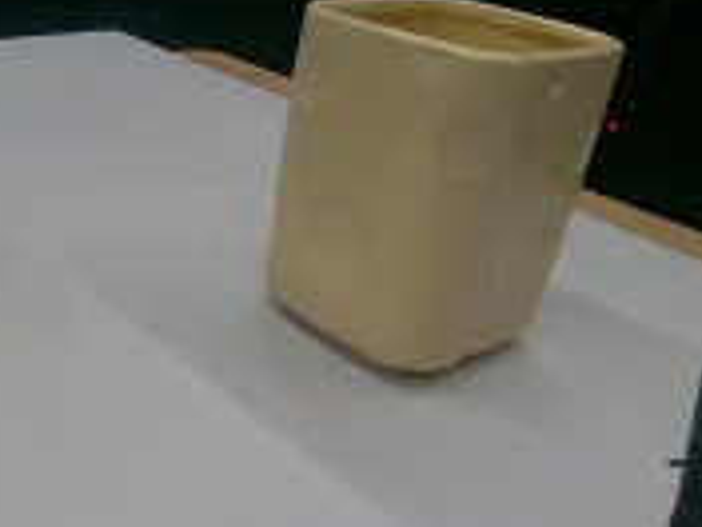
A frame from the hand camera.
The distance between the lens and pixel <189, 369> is 0.284 m.
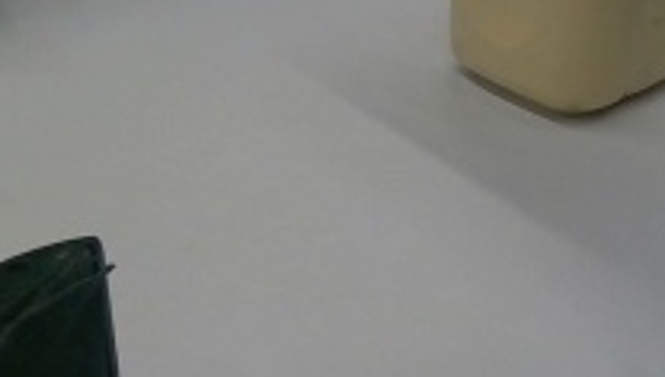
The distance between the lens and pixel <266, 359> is 0.179 m.
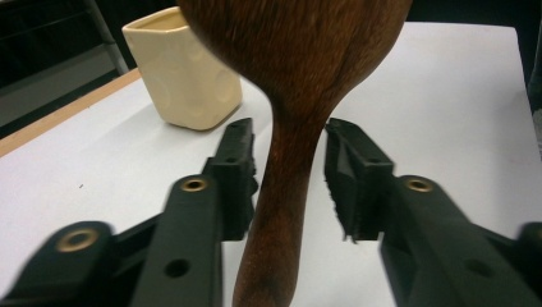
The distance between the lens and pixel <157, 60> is 0.258 m.
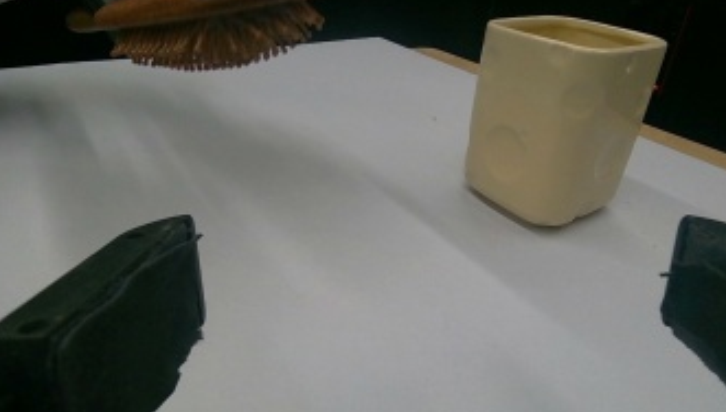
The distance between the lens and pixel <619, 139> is 0.262 m.
